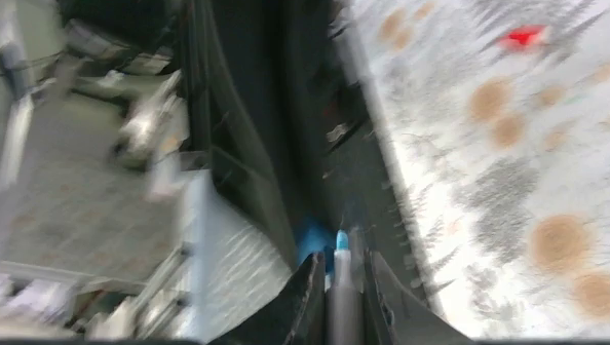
(1) Is pixel (533, 135) more than 10 cm from where the picture was taken?
Solution: yes
(2) What's the distance between pixel (119, 33) and pixel (120, 170)? Measure in cm. Roughly is fine.
Solution: 231
(3) What's the distance to pixel (55, 136) from the camera position? Measure in cm. Roughly is fine.
Solution: 234
(4) Straight-line distance, pixel (153, 230) to pixel (533, 135)? Measure in cm. Roughly is fine.
Solution: 229
(5) how far away is pixel (415, 118) from the camera in this shot
Measure in cm. Roughly is fine.
Solution: 45
(6) Along the viewing direction, how far away is pixel (195, 9)? Measure in cm. Roughly is fine.
Solution: 18
(7) Can you estimate how far pixel (195, 9) is from pixel (415, 118)? Measure in cm. Roughly is fine.
Solution: 31
